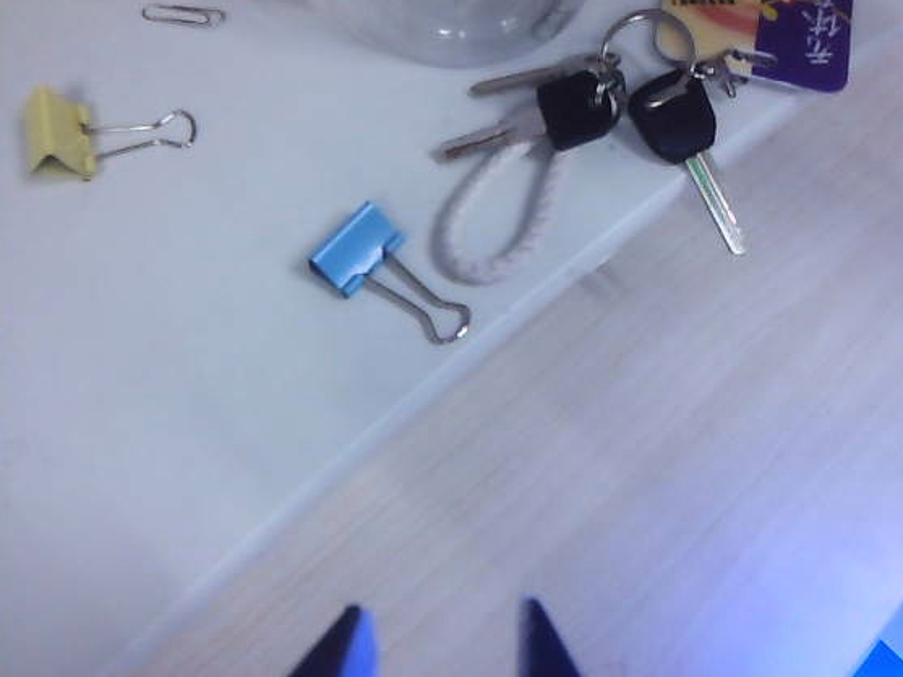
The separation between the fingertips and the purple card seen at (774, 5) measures 25.0 cm.
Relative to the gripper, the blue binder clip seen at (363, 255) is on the left.
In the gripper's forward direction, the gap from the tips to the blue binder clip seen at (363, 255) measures 13.3 cm.
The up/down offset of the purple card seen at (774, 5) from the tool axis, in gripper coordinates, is 5.2 cm up.
